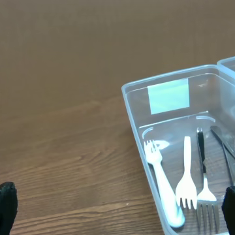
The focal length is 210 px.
the forks at (186, 176) distance (gripper tips) (mm): 231
